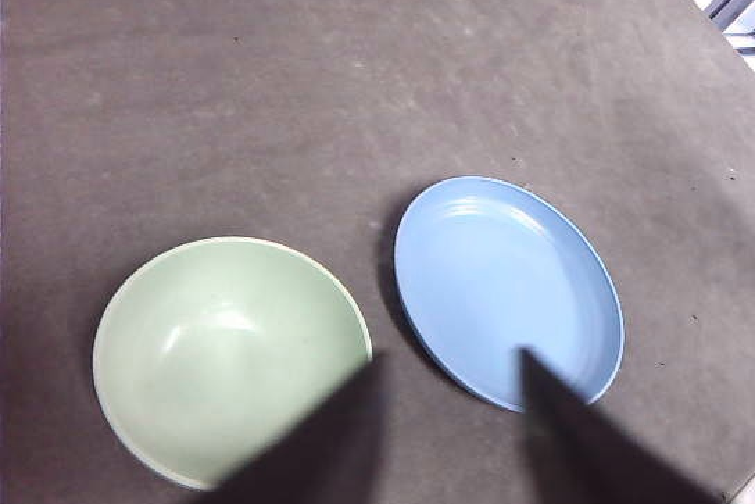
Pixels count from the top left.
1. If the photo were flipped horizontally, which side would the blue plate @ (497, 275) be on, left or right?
left
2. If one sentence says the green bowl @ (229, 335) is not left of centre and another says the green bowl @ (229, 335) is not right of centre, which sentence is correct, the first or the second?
the second
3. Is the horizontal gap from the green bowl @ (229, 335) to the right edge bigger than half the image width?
yes
